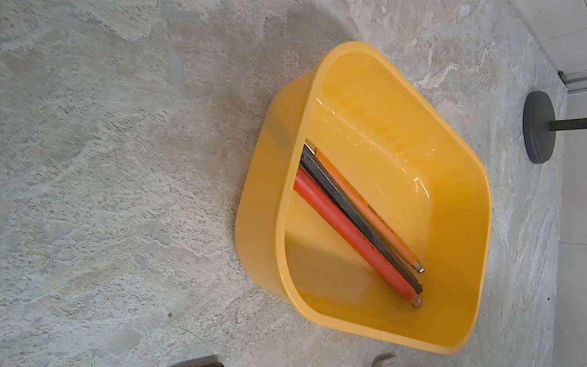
What depth does the camera see the spot at (63, 162) at? Answer: 188 mm
i need the depth for the spot at (232, 241) Answer: 244 mm
Which lies at the greater depth: the spot at (210, 81) or the spot at (537, 24)? Answer: the spot at (537, 24)
In this image, is the spot at (87, 359) over 100 mm away from the camera? (Y/N) Answer: Y
The spot at (319, 136) vs the spot at (211, 279), which is nearer the lens? Answer: the spot at (211, 279)
If you measured straight from the spot at (537, 24) to the spot at (87, 359) with a ruler, what would you get? Answer: 736 mm
How far is the spot at (63, 162) from the spot at (232, 241)? Answer: 100 mm
